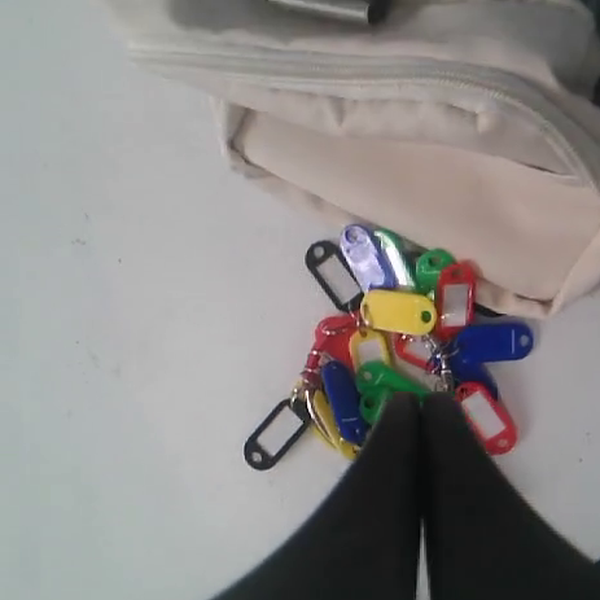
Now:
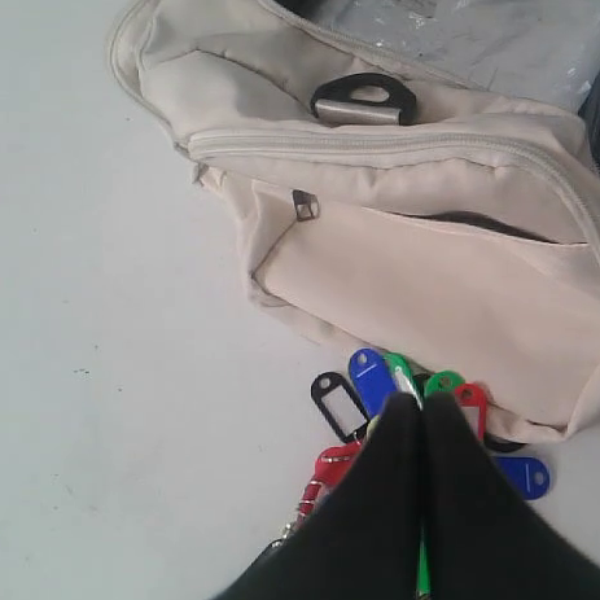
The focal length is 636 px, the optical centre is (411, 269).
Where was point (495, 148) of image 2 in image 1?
[479, 92]
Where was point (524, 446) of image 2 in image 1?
[511, 316]
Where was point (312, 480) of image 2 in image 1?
[313, 349]
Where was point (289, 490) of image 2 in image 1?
[292, 356]
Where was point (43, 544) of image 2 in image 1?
[76, 403]
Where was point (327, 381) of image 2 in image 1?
[320, 250]
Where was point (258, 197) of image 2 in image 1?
hidden
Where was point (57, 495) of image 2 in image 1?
[79, 360]
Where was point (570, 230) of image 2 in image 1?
[562, 169]
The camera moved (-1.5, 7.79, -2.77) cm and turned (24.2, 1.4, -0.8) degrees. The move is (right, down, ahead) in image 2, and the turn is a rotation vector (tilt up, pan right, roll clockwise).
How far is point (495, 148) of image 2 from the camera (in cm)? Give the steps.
Same point in image 1: (479, 92)
Lens distortion: small
Corrected for the turn = (479, 92) rotated by (-24.2, -1.4, 0.8) degrees = (462, 367)
Disparity in y = 367 - 148 = 219 px
Pixels from centre = 367 - 269 = 98 px
Depth = (focal length * move down - pixels from centre * move ahead) / disparity = (636 * 7.79 - 98 * (-2.77)) / 219 = (4954.44 - (-271.46)) / 219 = 5225.9 / 219 = 23.9 cm
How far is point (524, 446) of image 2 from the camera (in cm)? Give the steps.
Same point in image 1: (511, 316)
Lens distortion: small
Corrected for the turn = (511, 316) rotated by (-24.2, -1.4, 0.8) degrees = (504, 614)
Disparity in y = 614 - 446 = 168 px
Pixels from centre = 614 - 269 = 345 px
Depth = (focal length * move down - pixels from centre * move ahead) / disparity = (636 * 7.79 - 345 * (-2.77)) / 168 = (4954.44 - (-955.65)) / 168 = 5910.09 / 168 = 35.2 cm
